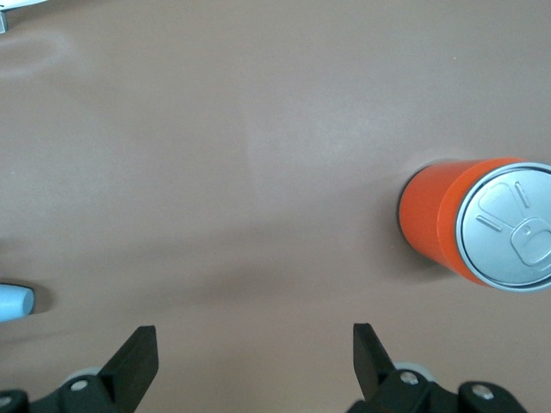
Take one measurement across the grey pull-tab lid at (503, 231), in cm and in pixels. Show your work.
Physical span: about 15.9 cm
Opposite edges: (503, 167), (503, 289)
Span in pixels = 289 - 167 = 122 px
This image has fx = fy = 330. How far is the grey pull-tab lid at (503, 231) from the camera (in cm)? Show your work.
Distance from the camera = focal length * physical span / span in pixels = 330 * 15.9 / 122 = 43.0 cm
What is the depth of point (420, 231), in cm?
53.2
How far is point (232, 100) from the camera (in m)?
0.615
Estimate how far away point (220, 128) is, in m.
0.622
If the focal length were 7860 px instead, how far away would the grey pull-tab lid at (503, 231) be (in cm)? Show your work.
Distance from the camera = focal length * physical span / span in pixels = 7860 * 15.9 / 122 = 1024.4 cm
